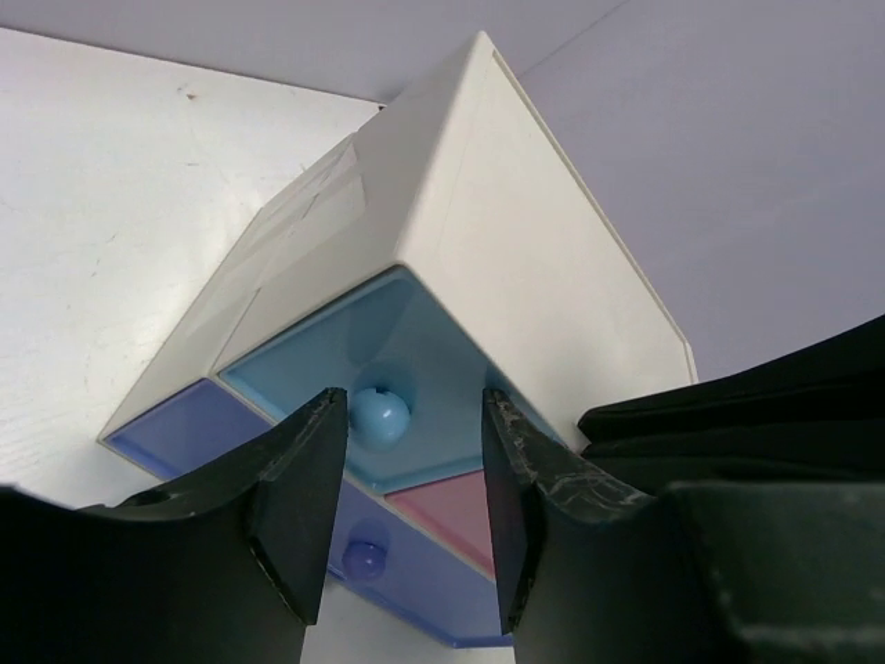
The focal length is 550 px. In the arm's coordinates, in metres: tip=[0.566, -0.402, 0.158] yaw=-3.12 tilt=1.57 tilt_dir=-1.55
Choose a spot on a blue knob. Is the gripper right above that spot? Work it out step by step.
Blue knob: pixel (379, 414)
Going straight down, the gripper lands at: (412, 398)
Offset right in the image ~ -0.004 m
Offset up in the image ~ -0.003 m
Image right, in the arm's axes = (cos(yaw), sin(yaw)) = (cos(-3.12), sin(-3.12)) = (-1.000, -0.022)
Image up, in the arm's axes = (-sin(yaw), cos(yaw)) = (0.022, -1.000)
Move = offset right * image right + offset up * image up = -0.004 * (-1.000, -0.022) + (-0.003) * (0.022, -1.000) = (0.004, 0.003) m
New position = tip + move = (0.566, -0.402) + (0.004, 0.003) = (0.570, -0.399) m
Distance to move = sqrt(0.004**2 + 0.003**2) = 0.005 m
Lined up (within 0.02 m)? 0.005 < 0.02, so yes
